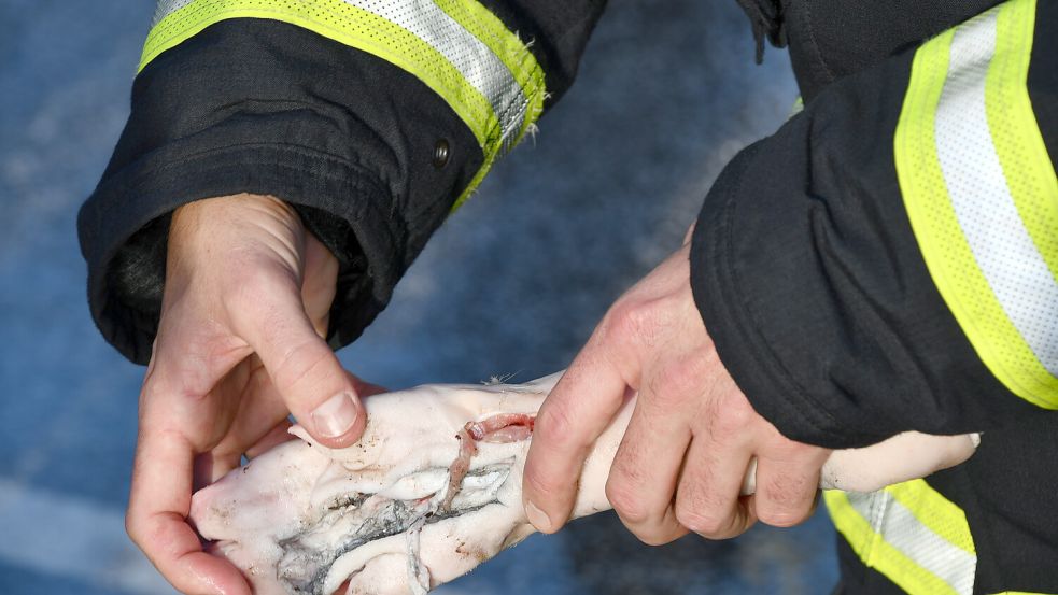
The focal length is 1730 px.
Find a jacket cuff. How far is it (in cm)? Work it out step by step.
Location: (276, 152)
Opposite edges: (82, 210), (466, 126)
Size in the image = √((466 − 82)² + (210 − 126)²) = 393 px
Physical size ≈ 14.5 cm
Depth = focal length × physical size ÷ size in the image = 1730 × 14.5 ÷ 393 = 63.8 cm
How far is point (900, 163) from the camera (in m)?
0.526
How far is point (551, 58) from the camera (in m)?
0.711
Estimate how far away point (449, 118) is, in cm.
66.8
